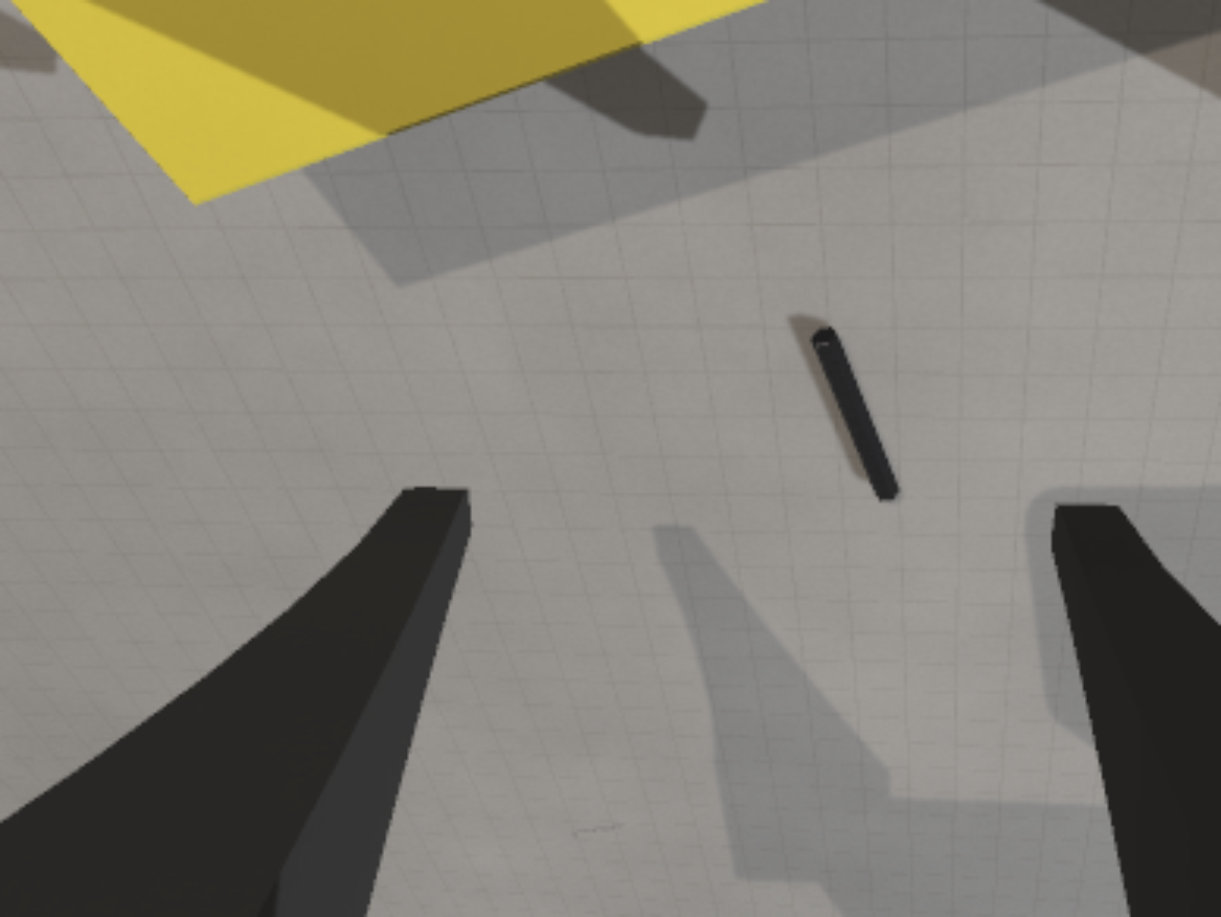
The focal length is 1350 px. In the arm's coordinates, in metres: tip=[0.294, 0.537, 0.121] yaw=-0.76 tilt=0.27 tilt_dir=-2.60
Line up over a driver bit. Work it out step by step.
Driver bit: pixel (855, 412)
Spot straight below the gripper: (792, 269)
Error right in the image ≈ 0.009 m
Error up in the image ≈ -0.021 m
Image right, in the arm's axes = (cos(yaw), sin(yaw)) = (cos(-0.76), sin(-0.76)) = (0.725, -0.689)
Image up, in the arm's axes = (-sin(yaw), cos(yaw)) = (0.689, 0.725)
Move = error right * image right + error up * image up = 0.009 * (0.725, -0.689) + (-0.021) * (0.689, 0.725) = (-0.008, -0.021) m
New position = tip + move = (0.294, 0.537) + (-0.008, -0.021) = (0.286, 0.516) m
Distance to move = sqrt((-0.008)^2 + (-0.021)^2) = 0.022 m
Already lined up (within 0.02 m)? 0.022 >= 0.02, so no
